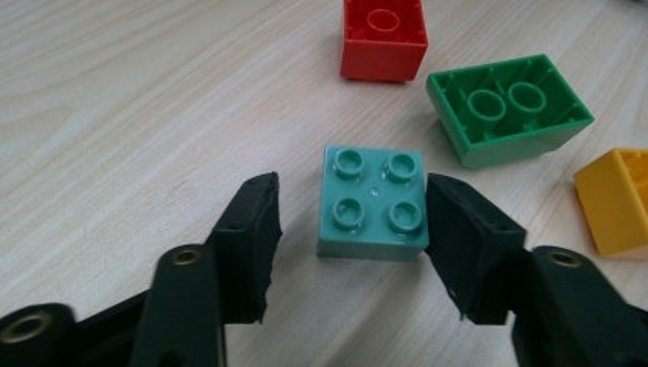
required jaw opening for the green brick at (508, 110): 4.8 centimeters.
the green brick at (508, 110) camera depth: 11.8 centimeters.
the orange brick at (616, 201) camera distance: 10.5 centimeters.
greater camera distance (the red brick at (384, 38), the teal brick at (373, 205)): The red brick.
real distance the green brick at (508, 110) to the teal brick at (373, 205): 6.6 centimeters.
